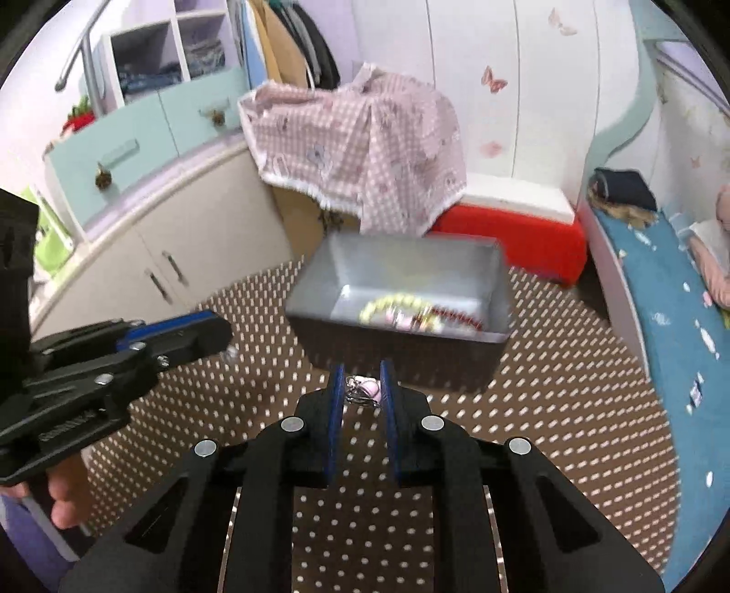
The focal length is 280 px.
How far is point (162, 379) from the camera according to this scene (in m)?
0.234

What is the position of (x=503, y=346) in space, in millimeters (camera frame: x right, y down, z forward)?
(81, 24, 142)

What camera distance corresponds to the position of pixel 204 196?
2.258ft

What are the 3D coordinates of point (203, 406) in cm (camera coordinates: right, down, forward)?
(-13.7, 9.0, 20.9)

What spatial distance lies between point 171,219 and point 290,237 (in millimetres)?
519

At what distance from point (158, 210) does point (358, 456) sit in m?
0.741

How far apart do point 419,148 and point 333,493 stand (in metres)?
0.932

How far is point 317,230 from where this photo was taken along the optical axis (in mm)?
984

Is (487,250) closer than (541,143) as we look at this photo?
Yes

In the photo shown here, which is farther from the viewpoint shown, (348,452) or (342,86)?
(342,86)

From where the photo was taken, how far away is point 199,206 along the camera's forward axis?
26.92 inches

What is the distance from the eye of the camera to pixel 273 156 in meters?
0.779

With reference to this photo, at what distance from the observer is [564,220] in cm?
91.9

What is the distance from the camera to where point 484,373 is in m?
0.164

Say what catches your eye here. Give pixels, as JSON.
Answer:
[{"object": "pale yellow bead bracelet", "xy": [388, 303]}, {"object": "red bead string", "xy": [456, 314]}]

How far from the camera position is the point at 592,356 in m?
0.181

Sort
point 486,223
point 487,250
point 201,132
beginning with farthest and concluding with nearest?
point 486,223 > point 201,132 > point 487,250

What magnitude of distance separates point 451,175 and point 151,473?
1251 millimetres
